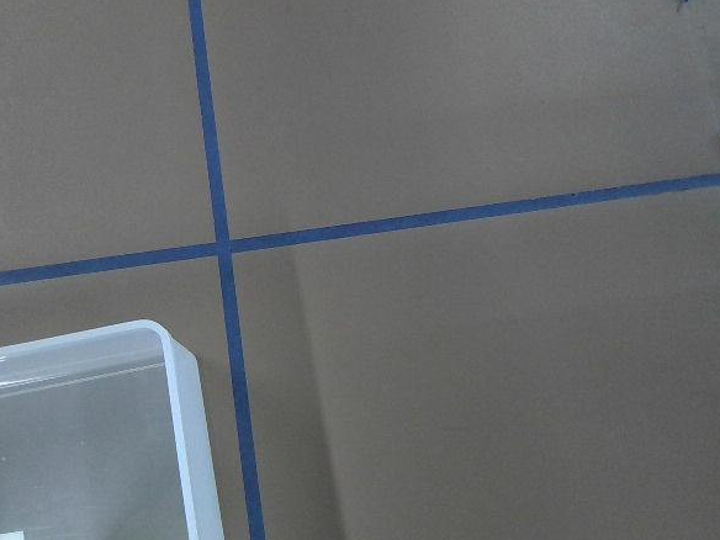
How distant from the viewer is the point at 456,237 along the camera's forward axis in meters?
0.42

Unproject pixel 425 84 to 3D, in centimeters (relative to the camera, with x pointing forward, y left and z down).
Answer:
(44.7, -5.1, -14.4)

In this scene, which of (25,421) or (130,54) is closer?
(25,421)

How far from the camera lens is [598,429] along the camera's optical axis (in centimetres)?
40.3

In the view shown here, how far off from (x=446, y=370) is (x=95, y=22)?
1.229 ft

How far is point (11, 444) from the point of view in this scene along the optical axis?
38.0 cm

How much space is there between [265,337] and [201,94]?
0.627 ft

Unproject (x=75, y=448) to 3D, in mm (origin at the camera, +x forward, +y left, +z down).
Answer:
(382, 191, 120)

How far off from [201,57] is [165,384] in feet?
0.81

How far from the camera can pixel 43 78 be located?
1.410 feet

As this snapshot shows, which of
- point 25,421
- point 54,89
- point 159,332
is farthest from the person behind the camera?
point 54,89

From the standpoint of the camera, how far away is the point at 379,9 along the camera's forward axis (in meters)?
0.46

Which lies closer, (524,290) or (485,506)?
(485,506)

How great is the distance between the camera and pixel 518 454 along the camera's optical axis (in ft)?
1.30

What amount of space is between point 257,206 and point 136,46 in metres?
0.16

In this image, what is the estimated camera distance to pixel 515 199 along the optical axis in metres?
0.43

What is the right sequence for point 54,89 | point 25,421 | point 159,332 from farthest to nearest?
point 54,89 → point 25,421 → point 159,332

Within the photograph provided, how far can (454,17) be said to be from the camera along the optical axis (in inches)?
18.07

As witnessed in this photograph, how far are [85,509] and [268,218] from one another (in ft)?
0.76

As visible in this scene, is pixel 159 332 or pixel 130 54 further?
pixel 130 54

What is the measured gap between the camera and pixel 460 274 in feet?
1.38

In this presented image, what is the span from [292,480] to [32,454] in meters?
0.17

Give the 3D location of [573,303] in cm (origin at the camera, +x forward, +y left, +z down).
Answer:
(42.0, -15.6, 2.5)
